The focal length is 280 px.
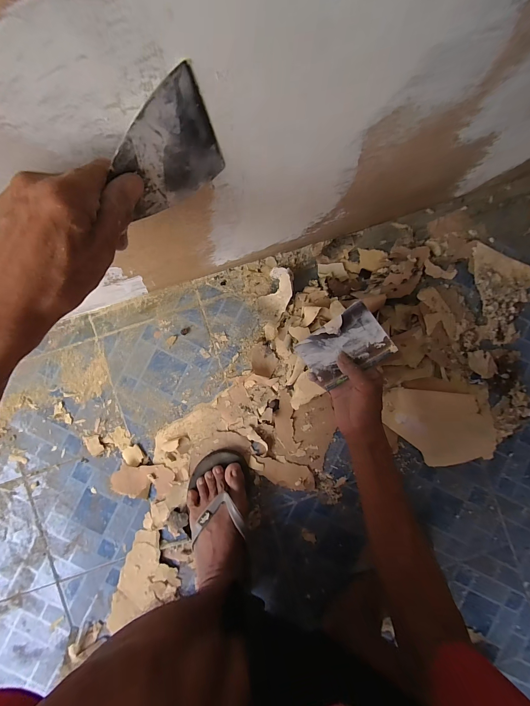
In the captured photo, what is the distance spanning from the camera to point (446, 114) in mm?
281

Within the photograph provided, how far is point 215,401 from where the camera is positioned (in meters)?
0.516

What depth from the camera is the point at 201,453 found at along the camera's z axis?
0.512m

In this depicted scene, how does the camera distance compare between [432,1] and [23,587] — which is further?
[23,587]

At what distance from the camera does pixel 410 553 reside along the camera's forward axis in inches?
13.28

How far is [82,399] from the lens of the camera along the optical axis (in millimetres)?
516

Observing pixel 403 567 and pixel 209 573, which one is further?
pixel 209 573

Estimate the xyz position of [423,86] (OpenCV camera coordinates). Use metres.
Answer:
(0.133, -0.223, 0.234)

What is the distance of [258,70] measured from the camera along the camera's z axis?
0.184 m

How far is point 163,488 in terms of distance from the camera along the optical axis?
51.4 centimetres

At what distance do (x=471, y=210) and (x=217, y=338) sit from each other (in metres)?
0.529

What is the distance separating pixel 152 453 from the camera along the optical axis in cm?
51.5

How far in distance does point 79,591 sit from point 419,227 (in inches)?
36.34

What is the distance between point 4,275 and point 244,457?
0.439m

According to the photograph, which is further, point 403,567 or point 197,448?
point 197,448

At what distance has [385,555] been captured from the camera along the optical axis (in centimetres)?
35.5

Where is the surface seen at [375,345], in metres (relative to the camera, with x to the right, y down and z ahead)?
(0.156, -0.010, 0.397)

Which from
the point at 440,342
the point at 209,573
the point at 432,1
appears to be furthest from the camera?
the point at 440,342

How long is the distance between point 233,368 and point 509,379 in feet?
1.668

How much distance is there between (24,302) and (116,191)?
92mm

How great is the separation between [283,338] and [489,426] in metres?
0.418

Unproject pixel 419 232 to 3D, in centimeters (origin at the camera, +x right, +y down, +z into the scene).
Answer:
(29.0, -22.6, 52.7)

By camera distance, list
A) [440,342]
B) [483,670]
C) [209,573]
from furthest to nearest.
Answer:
[440,342], [209,573], [483,670]
